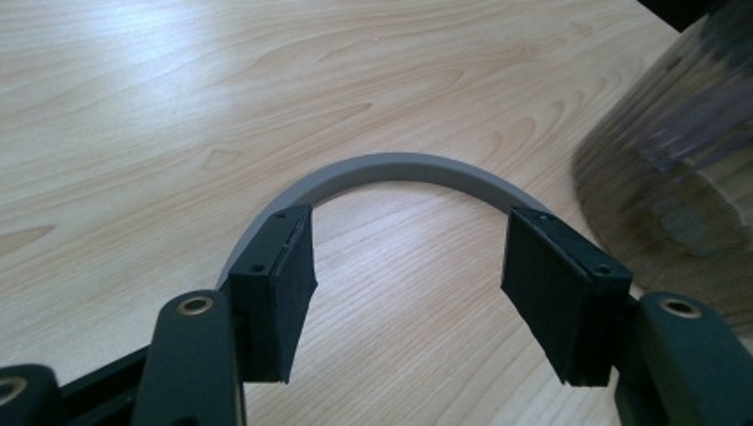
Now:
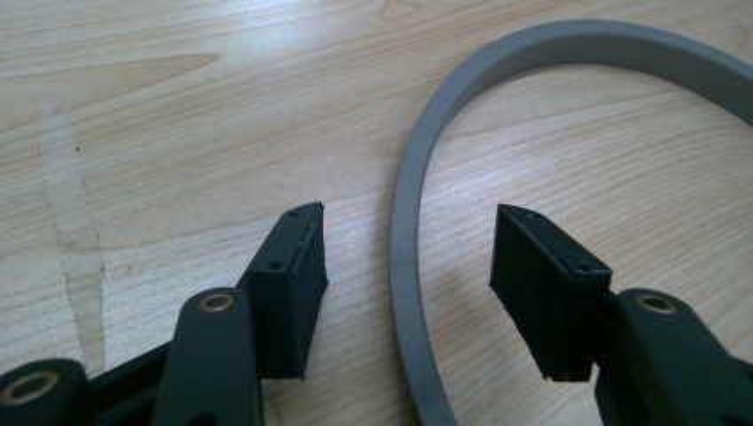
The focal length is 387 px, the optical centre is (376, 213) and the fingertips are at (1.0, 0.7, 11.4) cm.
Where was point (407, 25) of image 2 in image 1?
[229, 172]
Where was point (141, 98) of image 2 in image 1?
out of view
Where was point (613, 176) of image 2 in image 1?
[399, 272]
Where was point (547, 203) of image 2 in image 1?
[345, 305]
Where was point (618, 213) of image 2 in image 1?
[402, 303]
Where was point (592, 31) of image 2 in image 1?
[374, 161]
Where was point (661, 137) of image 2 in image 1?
[437, 233]
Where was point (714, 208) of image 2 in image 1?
[476, 283]
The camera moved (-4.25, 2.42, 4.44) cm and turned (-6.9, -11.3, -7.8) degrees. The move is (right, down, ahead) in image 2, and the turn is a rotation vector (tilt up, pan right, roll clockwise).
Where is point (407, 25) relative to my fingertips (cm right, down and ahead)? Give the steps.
Match in image 1: (229, 172)
Lens distortion: small
With the camera's turn undone = (229, 172) rotated by (6.9, 11.3, 7.8) degrees = (319, 113)
Disparity in x = 319 − 407 = -88 px
Pixels from centre = 319 − 376 = -57 px
Depth = (focal length × move right − pixels from centre × move ahead) / disparity = (387 × (-4.25) − (-57) × 4.44) / (-88) = (-1644.75 − (-253.08)) / (-88) = -1391.67 / (-88) = 15.8 cm
Right of the camera = (x − centre x) × depth / focal length = (407 − 376) × 15.8 / 387 = 1.3 cm
Down from the camera = (y − centre y) × depth / focal length = (25 − 213) × 15.8 / 387 = -7.7 cm
From the fingertips = (right, down, depth) − fingertips = (1.3, -7.7, 15.8) − (1.0, 0.7, 11.4) = (0.3, -8.4, 4.4) cm
Between the fingers? no
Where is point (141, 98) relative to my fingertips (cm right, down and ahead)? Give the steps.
Match in image 1: out of view, so can't triangulate
Depth ≈ 12.1 cm
Right of the camera = (x − centre x) × depth / focal length = (141 − 376) × 12.1 / 387 = -7.3 cm
Down from the camera = (y − centre y) × depth / focal length = (98 − 213) × 12.1 / 387 = -3.6 cm
From the fingertips = (right, down, depth) − fingertips = (-7.3, -3.6, 12.1) − (1.0, 0.7, 11.4) = (-8.3, -4.3, 0.7) cm
Between the fingers? no
